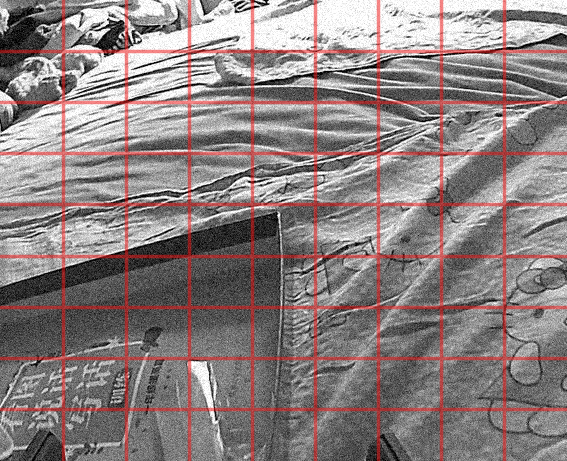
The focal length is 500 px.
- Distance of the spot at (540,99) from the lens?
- 462 millimeters.
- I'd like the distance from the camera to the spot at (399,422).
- 219 millimeters.
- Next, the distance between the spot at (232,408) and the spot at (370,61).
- 574 millimeters.
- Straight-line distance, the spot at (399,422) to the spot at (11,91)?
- 1709 millimeters.
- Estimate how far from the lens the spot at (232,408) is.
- 253 millimeters.
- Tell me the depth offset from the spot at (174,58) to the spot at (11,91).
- 243 millimeters.
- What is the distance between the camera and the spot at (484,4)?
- 883 millimeters.
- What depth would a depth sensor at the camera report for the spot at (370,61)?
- 686 millimeters.
